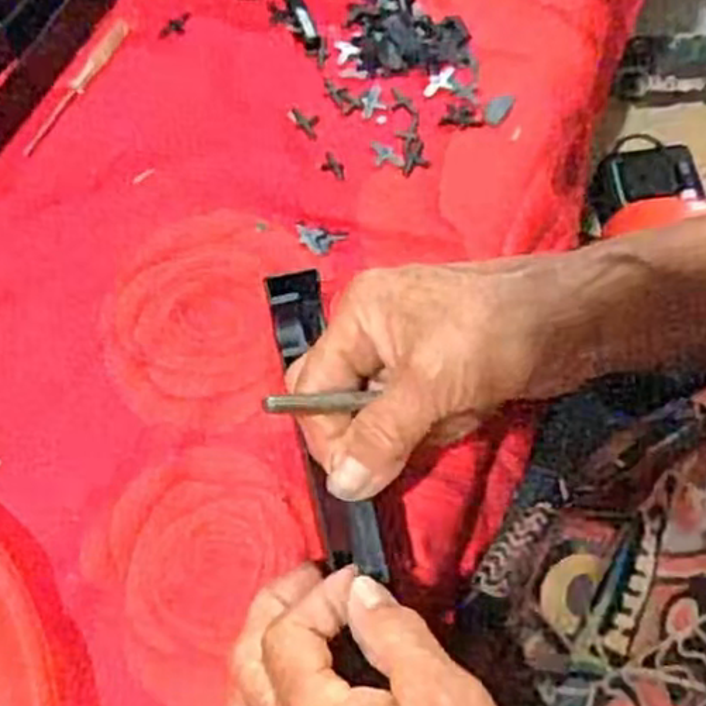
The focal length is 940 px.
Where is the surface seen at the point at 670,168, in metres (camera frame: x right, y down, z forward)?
(0.256, -0.150, 0.795)

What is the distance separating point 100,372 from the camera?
403 millimetres

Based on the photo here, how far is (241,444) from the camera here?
1.284 ft

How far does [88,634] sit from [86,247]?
17.6 centimetres

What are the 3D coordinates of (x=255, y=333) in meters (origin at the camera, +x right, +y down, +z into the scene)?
(-0.044, -0.009, 0.417)

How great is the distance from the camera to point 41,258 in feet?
1.402

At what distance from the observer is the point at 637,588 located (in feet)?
1.063

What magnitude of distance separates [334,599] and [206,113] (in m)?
0.258

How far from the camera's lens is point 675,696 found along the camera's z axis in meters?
0.291

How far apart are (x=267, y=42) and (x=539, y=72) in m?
0.139

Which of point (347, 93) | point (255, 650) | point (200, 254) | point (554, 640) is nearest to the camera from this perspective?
point (255, 650)

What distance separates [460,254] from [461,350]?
13.7cm

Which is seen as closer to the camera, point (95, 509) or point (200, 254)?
point (95, 509)

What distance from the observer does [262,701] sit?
0.304 metres

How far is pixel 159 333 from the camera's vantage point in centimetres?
41.2

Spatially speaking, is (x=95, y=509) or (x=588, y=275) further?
(x=95, y=509)

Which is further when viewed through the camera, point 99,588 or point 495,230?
point 495,230

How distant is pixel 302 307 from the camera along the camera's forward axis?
0.397 m

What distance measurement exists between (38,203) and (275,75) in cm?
13.5

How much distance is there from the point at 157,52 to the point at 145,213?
9.9 cm

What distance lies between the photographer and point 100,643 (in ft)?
1.171

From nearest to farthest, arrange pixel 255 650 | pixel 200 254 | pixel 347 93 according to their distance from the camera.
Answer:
pixel 255 650 → pixel 200 254 → pixel 347 93

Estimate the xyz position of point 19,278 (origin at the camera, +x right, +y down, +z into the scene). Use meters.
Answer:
(-0.156, -0.035, 0.424)
